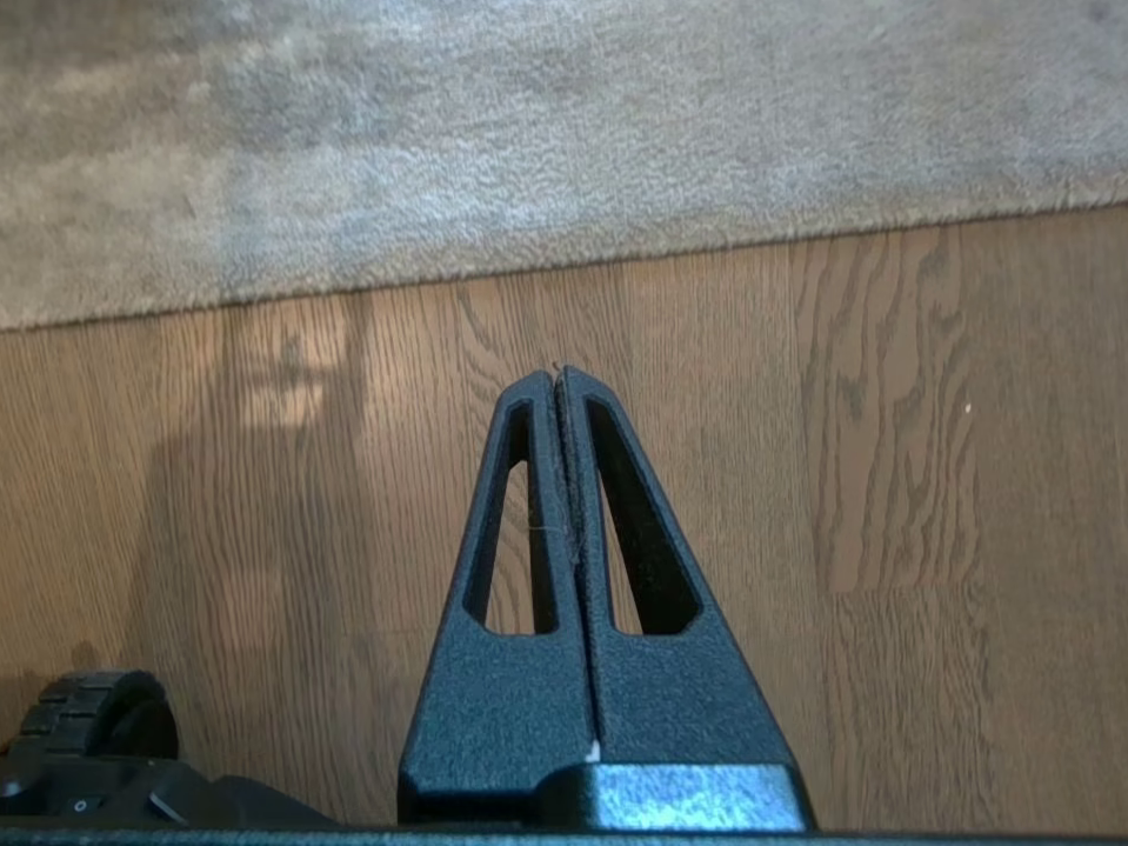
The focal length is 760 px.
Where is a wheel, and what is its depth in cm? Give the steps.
Pixel: (101, 714)
Edge pixels: (28, 711), (173, 715)
Span in pixels = √((173 − 28)² + (715 − 711)²) = 145 px
Actual span ≈ 10.5 cm
Depth = focal length × actual span ÷ span in pixels = 760 × 10.5 ÷ 145 = 55.0 cm
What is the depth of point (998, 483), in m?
0.567
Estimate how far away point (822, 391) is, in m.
0.567
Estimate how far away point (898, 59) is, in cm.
54.6
